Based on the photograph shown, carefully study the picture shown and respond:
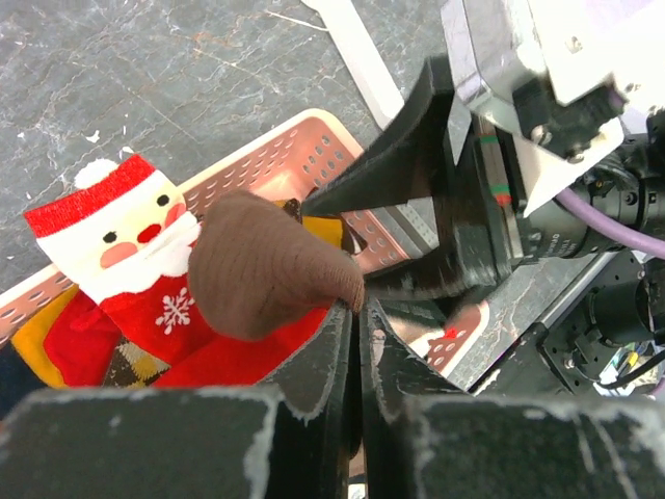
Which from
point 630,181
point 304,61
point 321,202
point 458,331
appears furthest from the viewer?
point 304,61

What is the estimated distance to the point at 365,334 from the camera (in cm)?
10.6

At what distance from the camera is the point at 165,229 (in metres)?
0.267

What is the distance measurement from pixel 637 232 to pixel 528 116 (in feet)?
0.301

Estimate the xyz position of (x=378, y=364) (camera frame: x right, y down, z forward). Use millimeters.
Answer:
(9, 23, 88)

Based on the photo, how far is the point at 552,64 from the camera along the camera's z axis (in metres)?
0.110

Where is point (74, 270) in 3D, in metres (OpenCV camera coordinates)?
(-0.135, 0.011, 0.244)

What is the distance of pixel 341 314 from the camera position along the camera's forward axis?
0.122 m

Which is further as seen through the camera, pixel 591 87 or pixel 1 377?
pixel 1 377

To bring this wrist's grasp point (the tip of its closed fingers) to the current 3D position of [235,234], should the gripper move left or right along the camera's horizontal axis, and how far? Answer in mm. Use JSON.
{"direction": "left", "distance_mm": 48}

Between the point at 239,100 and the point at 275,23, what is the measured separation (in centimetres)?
10.2

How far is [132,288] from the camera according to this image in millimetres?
246

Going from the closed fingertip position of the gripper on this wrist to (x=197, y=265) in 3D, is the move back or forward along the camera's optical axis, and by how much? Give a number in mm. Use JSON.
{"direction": "forward", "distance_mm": 44}

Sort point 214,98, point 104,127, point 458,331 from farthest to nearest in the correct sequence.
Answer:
point 214,98 > point 104,127 > point 458,331

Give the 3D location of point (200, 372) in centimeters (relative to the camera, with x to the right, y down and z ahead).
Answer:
(-7.0, 6.6, 24.4)

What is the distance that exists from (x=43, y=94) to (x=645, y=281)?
0.537 meters

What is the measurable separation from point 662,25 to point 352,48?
38.1 cm

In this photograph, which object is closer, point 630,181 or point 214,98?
point 630,181

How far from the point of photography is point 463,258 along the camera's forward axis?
0.521ft

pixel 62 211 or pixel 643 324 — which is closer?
pixel 62 211

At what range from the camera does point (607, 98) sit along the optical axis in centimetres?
11.6

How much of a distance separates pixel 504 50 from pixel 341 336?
0.281ft

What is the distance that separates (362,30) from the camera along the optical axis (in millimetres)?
462

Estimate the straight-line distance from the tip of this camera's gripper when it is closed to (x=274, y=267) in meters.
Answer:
0.041

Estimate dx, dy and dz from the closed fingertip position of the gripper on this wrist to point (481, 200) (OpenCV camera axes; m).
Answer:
(0.049, -0.038, 0.019)

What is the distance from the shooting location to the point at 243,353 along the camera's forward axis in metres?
0.246

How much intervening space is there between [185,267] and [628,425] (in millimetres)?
246
